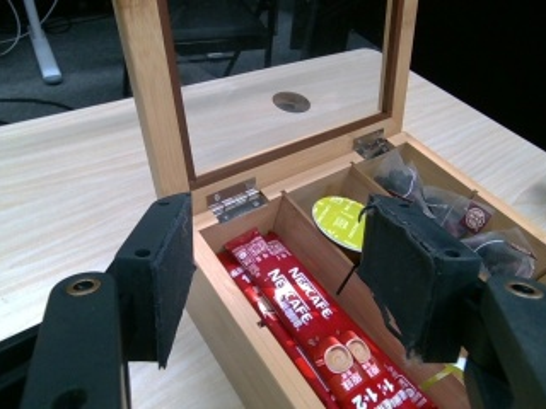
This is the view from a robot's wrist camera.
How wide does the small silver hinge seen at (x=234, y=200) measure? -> 2.0 centimetres
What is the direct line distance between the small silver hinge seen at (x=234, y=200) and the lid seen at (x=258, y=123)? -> 5.3 centimetres
